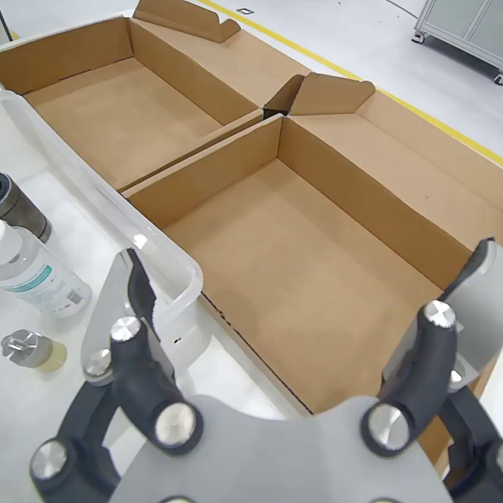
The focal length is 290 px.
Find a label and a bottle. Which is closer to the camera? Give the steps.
Label: pixel (47, 284), depth ≈ 21.1 cm
Bottle: pixel (10, 255), depth ≈ 17.8 cm
Compare the depths: 17.8 < 21.1
Closer to the camera: bottle
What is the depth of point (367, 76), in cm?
200.0
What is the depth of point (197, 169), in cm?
30.1
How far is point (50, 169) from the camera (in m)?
0.34
